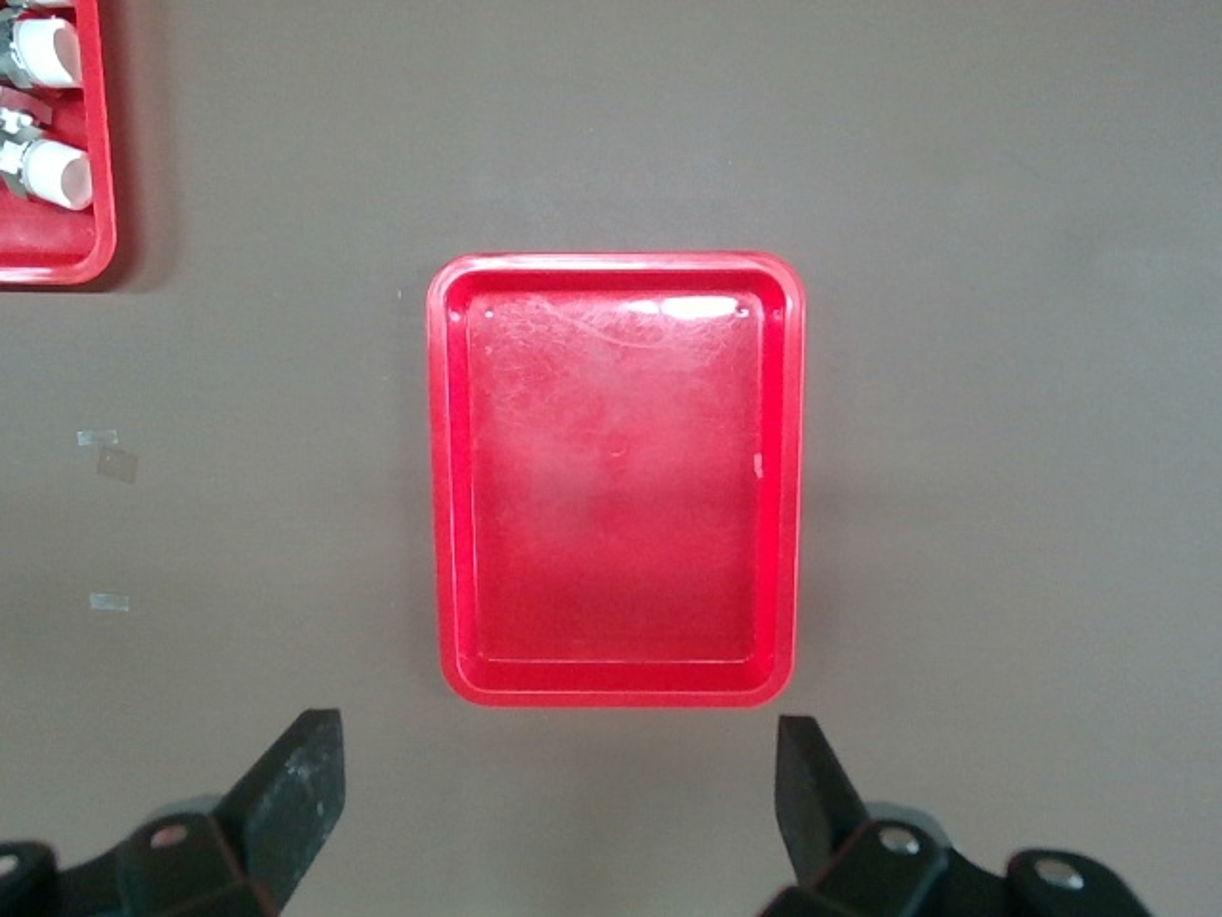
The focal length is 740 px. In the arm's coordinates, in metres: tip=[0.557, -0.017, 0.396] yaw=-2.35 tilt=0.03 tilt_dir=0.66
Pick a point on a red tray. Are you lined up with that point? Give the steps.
Red tray: at (611, 497)
Going straight down, the gripper lands at: (612, 480)
Gap right in the image ≈ 0.000 m
Gap up in the image ≈ -0.013 m
Image right, in the arm's axes = (cos(yaw), sin(yaw)) = (cos(-2.35), sin(-2.35)) = (-0.703, -0.711)
Image up, in the arm's axes = (-sin(yaw), cos(yaw)) = (0.711, -0.703)
Move = gap right × image right + gap up × image up = 0.000 × (-0.703, -0.711) + (-0.013) × (0.711, -0.703) = (-0.009, 0.009) m
New position = tip + move = (0.557, -0.017) + (-0.009, 0.009) = (0.548, -0.008) m
Length of the move = √((-0.009)² + 0.009²) = 0.013 m
Lined up (within 0.02 m)? 0.013 < 0.02, so yes
